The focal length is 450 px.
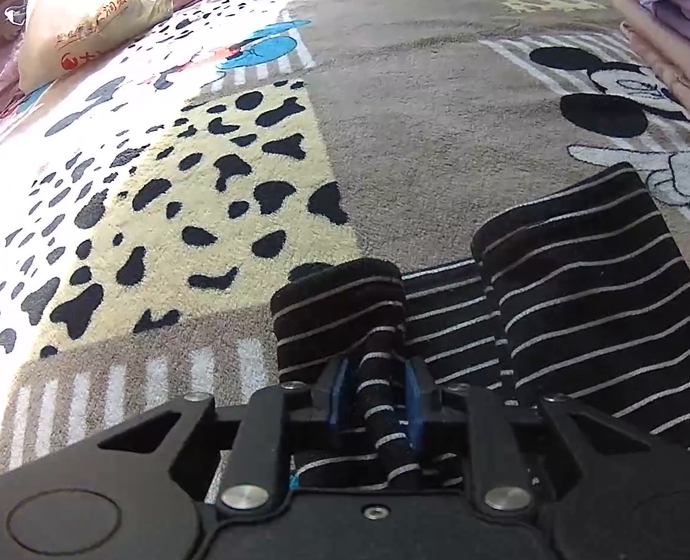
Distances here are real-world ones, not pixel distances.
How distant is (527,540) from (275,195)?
233mm

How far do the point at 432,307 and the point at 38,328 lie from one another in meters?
0.230

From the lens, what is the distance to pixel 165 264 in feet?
0.771

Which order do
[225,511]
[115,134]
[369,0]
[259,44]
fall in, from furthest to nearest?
[369,0] → [259,44] → [115,134] → [225,511]

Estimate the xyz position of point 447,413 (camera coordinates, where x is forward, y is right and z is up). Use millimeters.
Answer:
(97, 23, -31)

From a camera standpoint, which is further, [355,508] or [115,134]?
[115,134]

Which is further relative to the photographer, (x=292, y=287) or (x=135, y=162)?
(x=135, y=162)

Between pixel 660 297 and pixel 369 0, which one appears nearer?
pixel 660 297

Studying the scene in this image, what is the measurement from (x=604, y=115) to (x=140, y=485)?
0.329m

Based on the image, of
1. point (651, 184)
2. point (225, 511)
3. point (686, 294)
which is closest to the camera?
point (225, 511)

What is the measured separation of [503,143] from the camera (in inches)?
10.06

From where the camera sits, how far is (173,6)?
816 millimetres

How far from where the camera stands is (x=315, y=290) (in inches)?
6.36

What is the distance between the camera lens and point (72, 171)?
359mm

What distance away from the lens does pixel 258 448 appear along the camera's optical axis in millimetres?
76

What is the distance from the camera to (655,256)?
14.6 cm

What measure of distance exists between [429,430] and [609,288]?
103 mm

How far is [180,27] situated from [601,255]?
31.39 inches

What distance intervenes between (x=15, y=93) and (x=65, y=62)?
0.205 m

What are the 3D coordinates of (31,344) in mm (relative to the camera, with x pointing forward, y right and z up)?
(219, -192, -40)

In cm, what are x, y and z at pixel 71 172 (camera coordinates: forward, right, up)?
(36.0, -26.5, 10.0)

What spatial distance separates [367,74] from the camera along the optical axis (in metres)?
0.353

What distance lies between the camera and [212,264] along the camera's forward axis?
228mm
